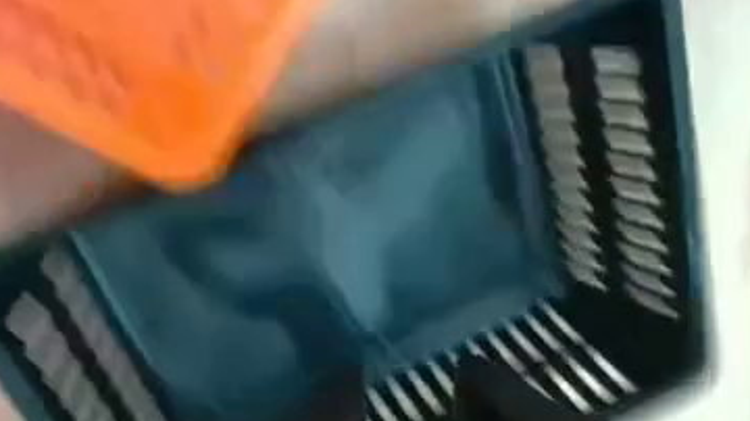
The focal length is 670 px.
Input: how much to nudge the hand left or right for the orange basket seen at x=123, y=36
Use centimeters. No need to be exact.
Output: It comes to 6 cm to the left.
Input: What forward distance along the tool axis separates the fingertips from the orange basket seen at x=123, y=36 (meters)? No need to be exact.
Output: Approx. 0.07 m.
